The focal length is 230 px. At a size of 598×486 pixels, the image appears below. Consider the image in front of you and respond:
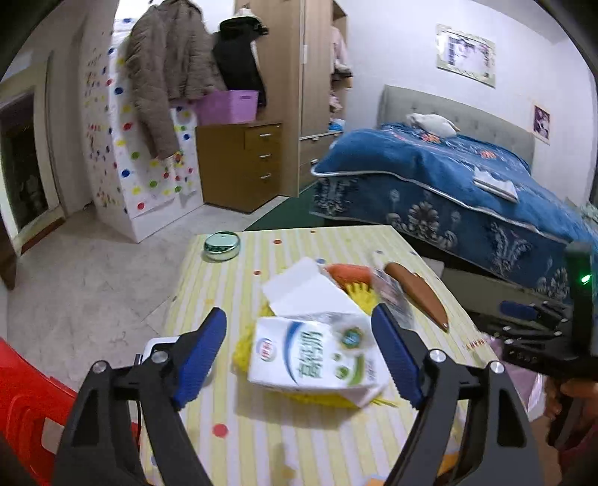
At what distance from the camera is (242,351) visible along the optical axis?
0.719 ft

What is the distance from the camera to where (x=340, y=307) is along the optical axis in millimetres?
237

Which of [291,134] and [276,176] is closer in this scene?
[291,134]

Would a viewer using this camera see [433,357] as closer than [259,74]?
Yes

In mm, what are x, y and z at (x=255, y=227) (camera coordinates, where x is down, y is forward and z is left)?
(-151, 1341, 255)

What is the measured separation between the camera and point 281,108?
137.1 cm

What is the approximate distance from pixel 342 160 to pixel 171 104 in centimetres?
123.6

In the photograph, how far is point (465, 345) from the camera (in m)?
0.24

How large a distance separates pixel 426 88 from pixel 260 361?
280.9cm

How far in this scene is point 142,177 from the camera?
106.8 cm

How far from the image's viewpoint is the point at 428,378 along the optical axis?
63 millimetres

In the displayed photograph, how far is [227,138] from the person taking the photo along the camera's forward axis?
1246 mm

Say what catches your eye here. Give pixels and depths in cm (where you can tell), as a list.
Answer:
- blue-covered bed (467, 180): 47.4 cm
- round green tin (221, 245): 38.7 cm
- yellow fluffy cloth (243, 351): 21.8 cm
- red plastic stool (26, 404)
- folded white paper (307, 288): 25.7 cm

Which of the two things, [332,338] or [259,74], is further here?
[259,74]

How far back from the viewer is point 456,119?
64.75 inches

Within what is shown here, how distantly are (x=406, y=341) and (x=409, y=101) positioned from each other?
2599 mm

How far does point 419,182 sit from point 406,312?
0.40m

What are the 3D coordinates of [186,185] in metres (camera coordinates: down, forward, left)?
(-0.458, 1.404, 0.765)
